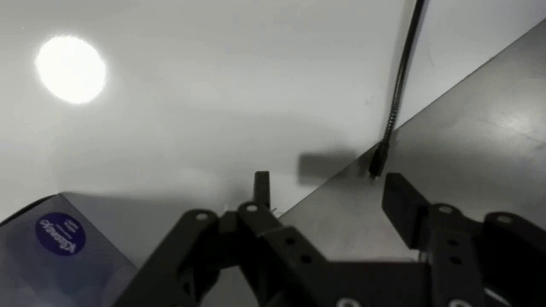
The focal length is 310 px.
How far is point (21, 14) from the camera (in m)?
0.178
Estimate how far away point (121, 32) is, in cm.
17.7
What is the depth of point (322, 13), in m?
0.168
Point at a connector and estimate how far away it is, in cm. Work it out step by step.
Position in the image: (378, 162)
Opposite edges: (372, 178), (385, 143)
Size in pixels = √((385 - 372)² + (178 - 143)²) = 37 px
Real size ≈ 2.3 cm
Depth = focal length · real size / size in pixels = 310 · 2.3 / 37 = 19.3 cm
